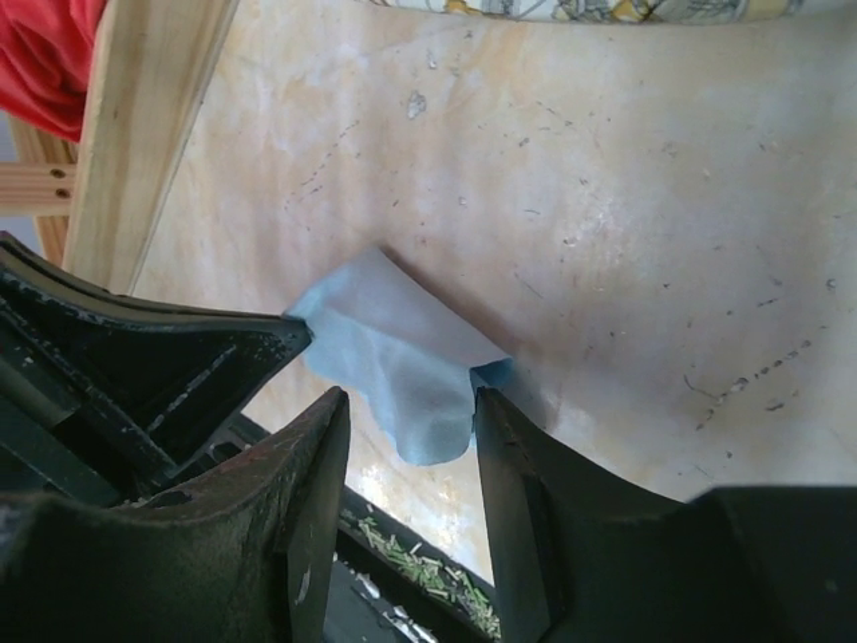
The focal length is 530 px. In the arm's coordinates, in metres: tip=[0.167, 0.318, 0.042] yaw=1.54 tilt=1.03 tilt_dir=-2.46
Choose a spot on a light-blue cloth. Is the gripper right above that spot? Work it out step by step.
Light-blue cloth: at (388, 340)
Where the gripper would land: (458, 385)
Offset right in the picture: about -0.027 m
Offset up in the picture: about 0.010 m
Picture right, in the arm's axes = (cos(yaw), sin(yaw)) = (cos(1.54), sin(1.54)) = (0.031, 1.000)
Picture up, in the arm's axes = (-sin(yaw), cos(yaw)) = (-1.000, 0.031)
Move = offset right * picture right + offset up * picture up = -0.027 * (0.031, 1.000) + 0.010 * (-1.000, 0.031) = (-0.011, -0.027) m
Target = tip + move = (0.167, 0.318) + (-0.011, -0.027) = (0.156, 0.291) m
Length of the move = sqrt((-0.011)^2 + (-0.027)^2) = 0.029 m
Lined up (within 0.02 m)? 0.029 >= 0.02, so no
